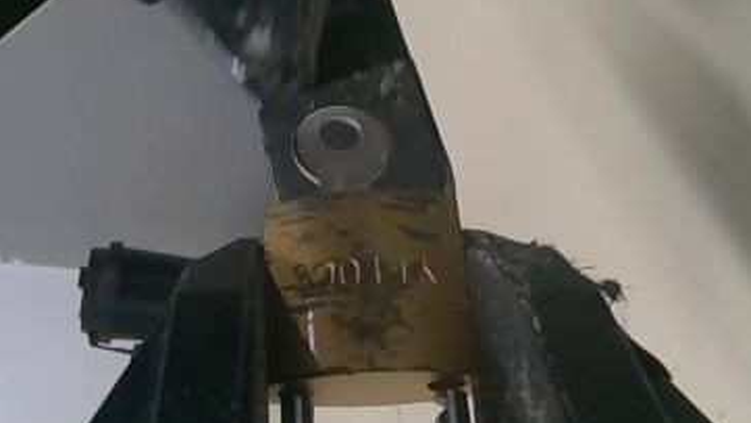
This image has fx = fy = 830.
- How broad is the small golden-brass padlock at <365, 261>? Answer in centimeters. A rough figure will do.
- ~2 cm.
